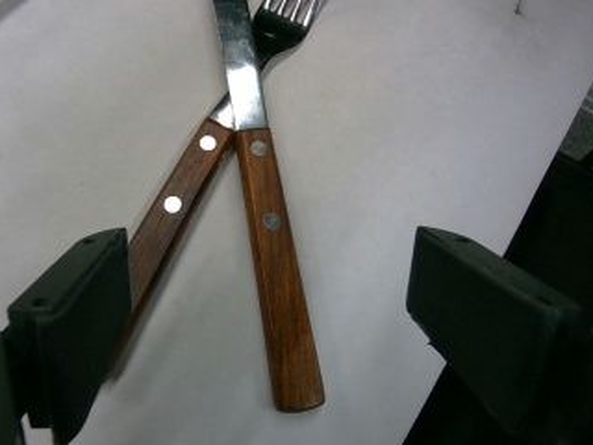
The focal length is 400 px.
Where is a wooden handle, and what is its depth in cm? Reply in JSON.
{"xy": [291, 356], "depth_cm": 12.8}
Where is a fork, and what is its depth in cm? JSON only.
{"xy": [284, 19], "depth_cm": 17.5}
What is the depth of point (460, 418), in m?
0.14
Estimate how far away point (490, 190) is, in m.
0.16
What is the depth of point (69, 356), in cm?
6.8
